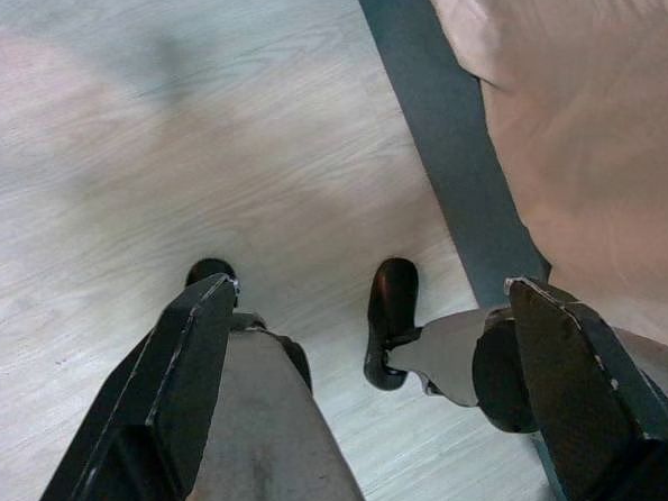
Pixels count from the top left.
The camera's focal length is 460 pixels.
Of the spot at pixel column 356, row 339 and the spot at pixel column 164, row 318, the one in front from the camera's view is the spot at pixel column 164, row 318.
From the lens, the pale wooden floor @ column 174, row 121 is about 57 cm away.
In the comparison between the spot at pixel column 28, row 411 and the spot at pixel column 436, row 446, the closer to the camera is the spot at pixel column 28, row 411.
Seen from the camera, the spot at pixel column 48, row 213 lies at a depth of 54 cm.
The spot at pixel column 159, row 418 appears at a camera distance of 7 cm.
